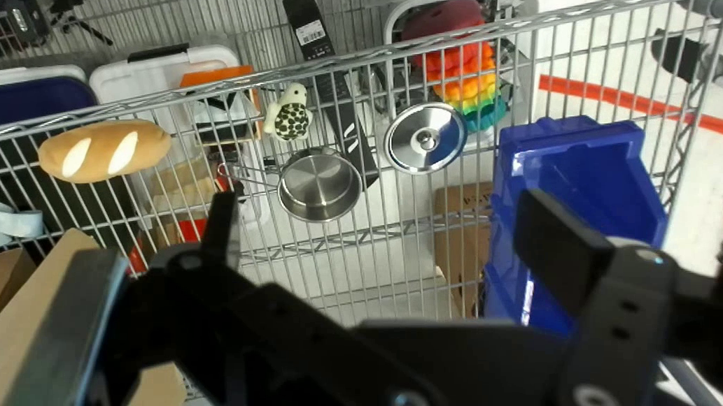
[request] How far should the jaws open to grab the bread loaf @ (106,149)? Tell me briefly.
[reply] Around 58 mm, I'd say.
[request] What's the overall length of the bread loaf @ (106,149)? Tell me briefly.
[reply] around 135 mm
[request] What does the silver lid @ (425,135) measure across? Answer in a sentence.
[reply] That'd be about 97 mm.
[request] Not the length, the width: how wide is the turtle toy @ (289,117)? Tell me briefly.
[reply] The turtle toy @ (289,117): about 50 mm.
